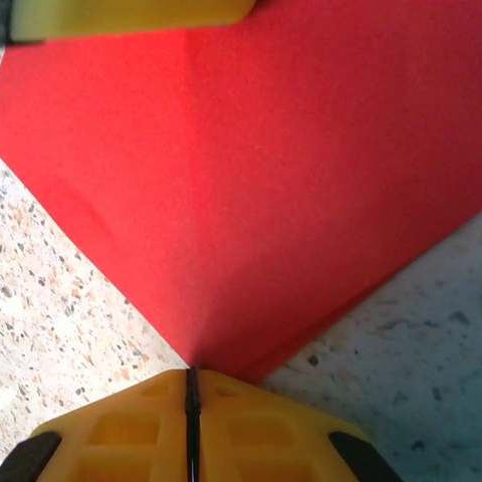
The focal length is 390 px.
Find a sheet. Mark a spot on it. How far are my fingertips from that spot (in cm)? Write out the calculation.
Where the fingertips would meet: at (193, 391), depth ≈ 9.3 cm
Sheet: at (296, 181), depth ≈ 6.8 cm
Forward = object depth - fingertip depth = 6.8 - 9.3 = -2.5 cm
Right of the fingertips ≈ 1.7 cm
Down from the fingertips ≈ -4.6 cm
Distance = √(forward² + right² + down²) = √((-2.5)² + 1.7² + (-4.6)²) = 5.5 cm
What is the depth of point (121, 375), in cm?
10.8
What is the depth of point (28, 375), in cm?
13.6
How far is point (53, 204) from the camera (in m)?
0.105
